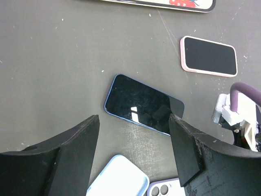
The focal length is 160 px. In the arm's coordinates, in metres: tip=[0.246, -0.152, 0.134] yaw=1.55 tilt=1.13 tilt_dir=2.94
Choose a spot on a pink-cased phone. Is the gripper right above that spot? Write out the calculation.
Pink-cased phone: pixel (209, 56)
Spot straight below the gripper: (107, 125)
Offset right in the picture ≈ 0.214 m
Offset up in the picture ≈ 0.152 m
Picture right, in the arm's axes = (cos(yaw), sin(yaw)) = (cos(1.55), sin(1.55)) = (0.021, 1.000)
Picture up, in the arm's axes = (-sin(yaw), cos(yaw)) = (-1.000, 0.021)
Move = offset right · picture right + offset up · picture up = 0.214 · (0.021, 1.000) + 0.152 · (-1.000, 0.021) = (-0.148, 0.217) m
Goal = tip + move = (0.246, -0.152) + (-0.148, 0.217) = (0.098, 0.065) m
Distance to move = √((-0.148)² + 0.217²) = 0.263 m
Lined up (within 0.02 m)? 0.263 ≥ 0.02, so no
